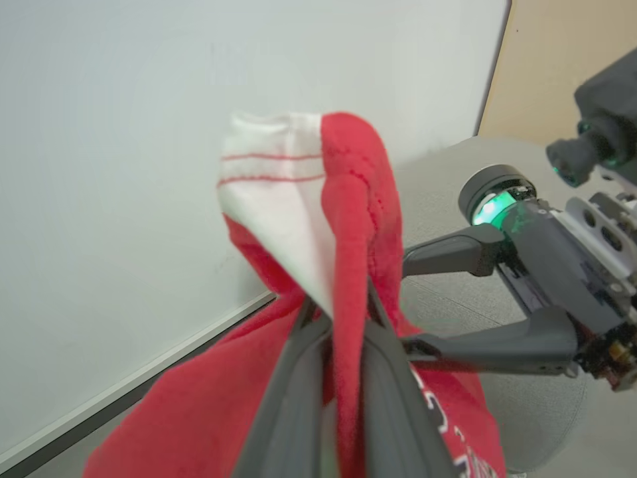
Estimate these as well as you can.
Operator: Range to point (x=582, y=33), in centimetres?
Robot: 127.5 centimetres.
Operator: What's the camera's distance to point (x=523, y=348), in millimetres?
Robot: 127 millimetres.
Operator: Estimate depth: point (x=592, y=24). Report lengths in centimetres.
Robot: 124.5 centimetres.
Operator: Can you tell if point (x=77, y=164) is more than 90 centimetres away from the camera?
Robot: No.
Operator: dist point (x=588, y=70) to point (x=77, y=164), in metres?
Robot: 1.760 metres.
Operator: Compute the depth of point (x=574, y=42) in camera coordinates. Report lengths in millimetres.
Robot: 1302 millimetres.
